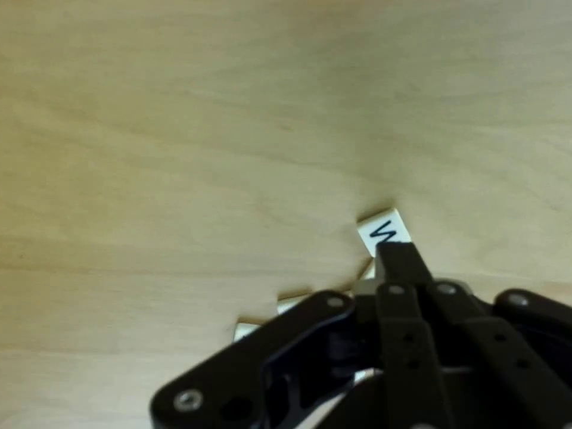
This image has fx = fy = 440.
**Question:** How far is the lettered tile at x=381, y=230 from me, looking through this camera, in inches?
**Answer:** 7.4 inches

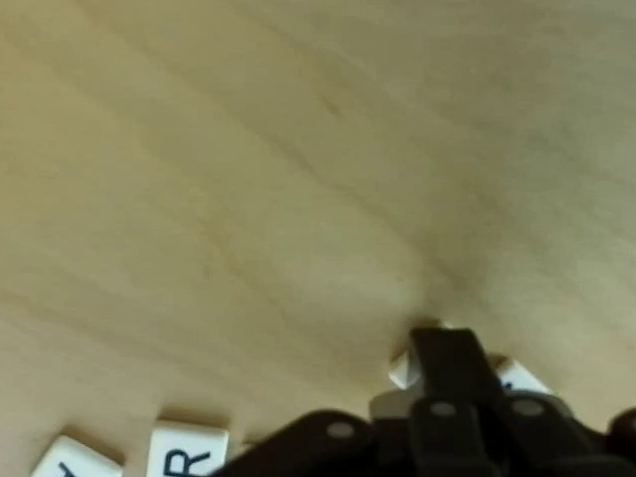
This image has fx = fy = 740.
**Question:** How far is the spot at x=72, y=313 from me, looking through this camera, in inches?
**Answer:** 6.6 inches

